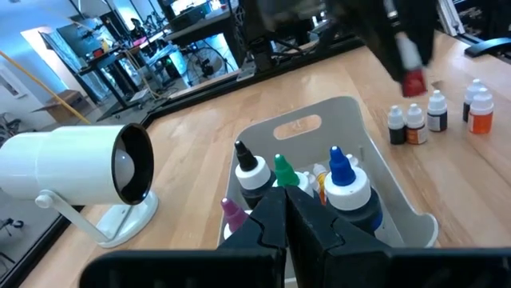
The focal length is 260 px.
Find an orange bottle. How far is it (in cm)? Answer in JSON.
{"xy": [481, 106], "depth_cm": 25.6}
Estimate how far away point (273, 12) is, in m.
0.173
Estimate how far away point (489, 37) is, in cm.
55.2
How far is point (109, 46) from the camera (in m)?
3.745
